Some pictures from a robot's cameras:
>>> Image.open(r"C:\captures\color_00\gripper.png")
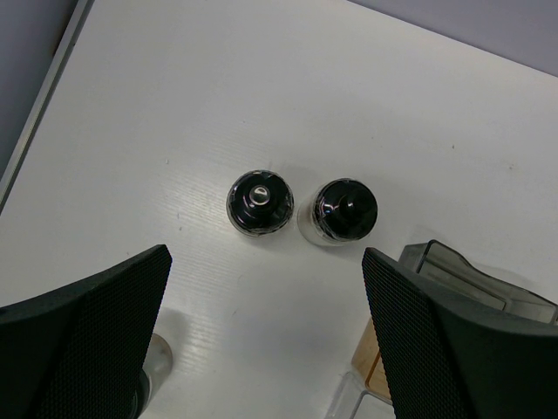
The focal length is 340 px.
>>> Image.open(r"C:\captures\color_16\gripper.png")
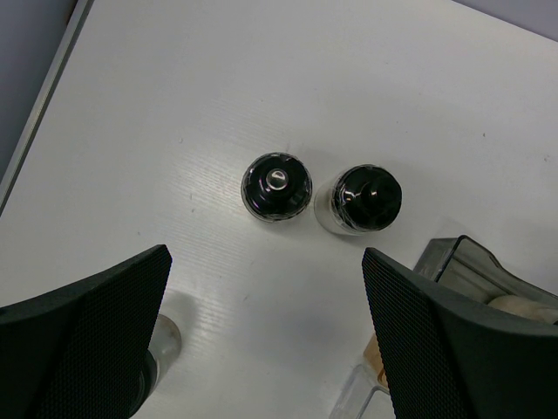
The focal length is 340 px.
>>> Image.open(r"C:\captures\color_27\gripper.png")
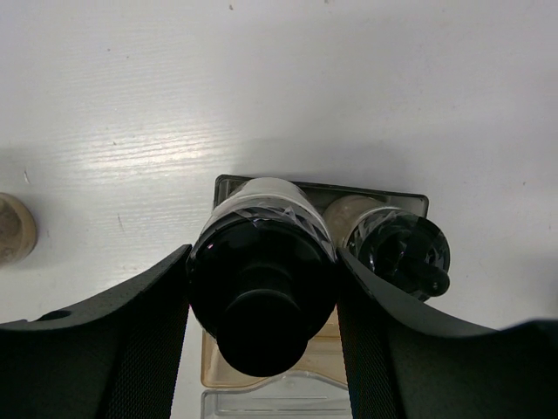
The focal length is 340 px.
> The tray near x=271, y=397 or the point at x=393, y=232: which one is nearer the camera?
The point at x=393, y=232
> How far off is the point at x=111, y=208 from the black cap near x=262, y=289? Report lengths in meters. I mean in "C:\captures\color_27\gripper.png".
0.241 meters
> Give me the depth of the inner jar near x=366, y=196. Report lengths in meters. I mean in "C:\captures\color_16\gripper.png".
0.262 meters
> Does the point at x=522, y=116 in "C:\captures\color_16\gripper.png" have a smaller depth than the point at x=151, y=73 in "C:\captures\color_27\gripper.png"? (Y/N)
N
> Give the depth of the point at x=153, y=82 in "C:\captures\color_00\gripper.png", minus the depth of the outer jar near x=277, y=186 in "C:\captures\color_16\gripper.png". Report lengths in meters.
0.145 meters
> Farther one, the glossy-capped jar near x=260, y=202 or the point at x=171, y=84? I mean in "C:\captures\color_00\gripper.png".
The point at x=171, y=84
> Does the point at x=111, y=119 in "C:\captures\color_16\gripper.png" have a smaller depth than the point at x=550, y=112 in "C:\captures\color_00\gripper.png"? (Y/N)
Y
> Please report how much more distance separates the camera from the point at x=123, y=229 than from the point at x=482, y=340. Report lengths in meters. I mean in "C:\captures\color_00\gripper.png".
0.324 meters
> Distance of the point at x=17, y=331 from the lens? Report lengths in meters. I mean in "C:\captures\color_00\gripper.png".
0.065 meters
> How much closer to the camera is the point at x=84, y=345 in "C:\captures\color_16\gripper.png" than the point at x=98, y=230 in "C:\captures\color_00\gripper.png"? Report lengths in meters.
0.298 meters
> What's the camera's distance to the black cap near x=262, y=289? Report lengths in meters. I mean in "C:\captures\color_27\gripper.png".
0.101 meters
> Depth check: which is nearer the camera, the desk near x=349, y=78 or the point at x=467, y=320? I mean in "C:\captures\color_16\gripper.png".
The point at x=467, y=320
